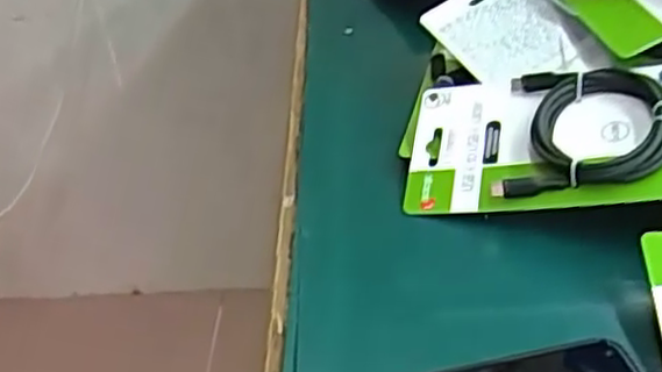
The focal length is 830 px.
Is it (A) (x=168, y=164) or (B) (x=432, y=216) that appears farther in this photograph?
(A) (x=168, y=164)

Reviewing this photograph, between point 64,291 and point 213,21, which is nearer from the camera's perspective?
point 213,21

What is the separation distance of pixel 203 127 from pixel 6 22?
1.177 ft

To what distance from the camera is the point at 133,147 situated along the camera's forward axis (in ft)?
4.69

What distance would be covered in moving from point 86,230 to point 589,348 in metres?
1.25

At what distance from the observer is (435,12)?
600 mm

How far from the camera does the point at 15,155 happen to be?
4.490ft

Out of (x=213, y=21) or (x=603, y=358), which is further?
(x=213, y=21)

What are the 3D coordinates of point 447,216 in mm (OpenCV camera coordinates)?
(67, 18, 484)

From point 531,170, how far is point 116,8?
914mm

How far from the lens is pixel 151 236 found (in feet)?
5.00

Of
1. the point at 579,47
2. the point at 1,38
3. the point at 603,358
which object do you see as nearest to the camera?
the point at 603,358

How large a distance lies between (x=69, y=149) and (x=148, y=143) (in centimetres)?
13.8

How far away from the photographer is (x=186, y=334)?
62.13 inches

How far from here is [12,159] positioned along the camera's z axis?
138.1 cm

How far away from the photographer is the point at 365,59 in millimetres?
684

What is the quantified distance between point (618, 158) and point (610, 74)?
0.198 feet

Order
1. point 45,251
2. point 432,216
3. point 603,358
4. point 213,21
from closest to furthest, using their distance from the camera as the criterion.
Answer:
point 603,358
point 432,216
point 213,21
point 45,251

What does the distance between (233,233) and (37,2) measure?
529 millimetres

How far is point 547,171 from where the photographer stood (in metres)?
0.47

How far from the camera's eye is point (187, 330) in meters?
1.57

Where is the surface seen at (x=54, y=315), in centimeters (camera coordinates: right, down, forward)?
(-52.1, 24.4, 154.9)

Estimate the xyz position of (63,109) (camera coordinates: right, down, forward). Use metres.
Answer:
(-0.448, -0.128, 1.376)
